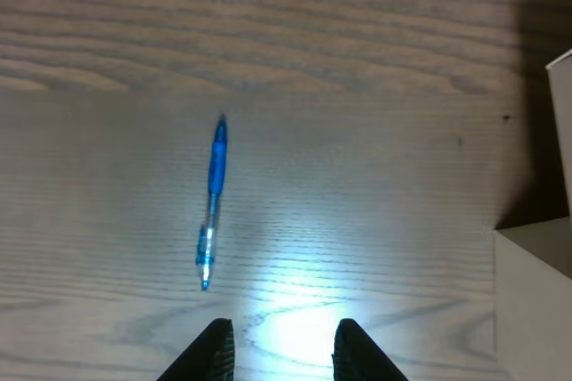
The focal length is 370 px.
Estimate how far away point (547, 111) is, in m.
0.29
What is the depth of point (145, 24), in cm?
26.1
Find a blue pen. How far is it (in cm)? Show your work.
Position in the image: (212, 200)
Endpoints: (201, 290), (222, 113)
Size in pixels = sqrt((222 - 201)**2 + (290 - 113)**2) = 178 px
Real size ~ 14.9 cm
Depth = focal length * real size / size in pixels = 370 * 14.9 / 178 = 31.0 cm
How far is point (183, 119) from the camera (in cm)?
28.2
